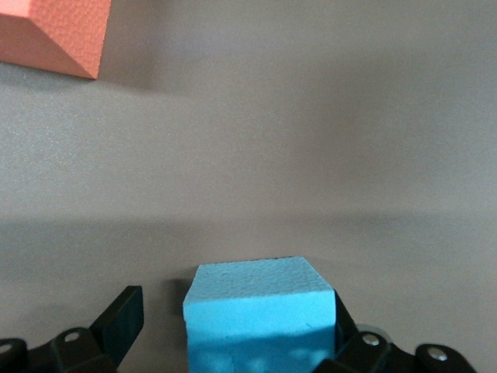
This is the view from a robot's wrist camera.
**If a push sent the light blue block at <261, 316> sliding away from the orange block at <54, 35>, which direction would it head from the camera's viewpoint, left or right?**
right

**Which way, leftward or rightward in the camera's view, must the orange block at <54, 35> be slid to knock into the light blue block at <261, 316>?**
rightward

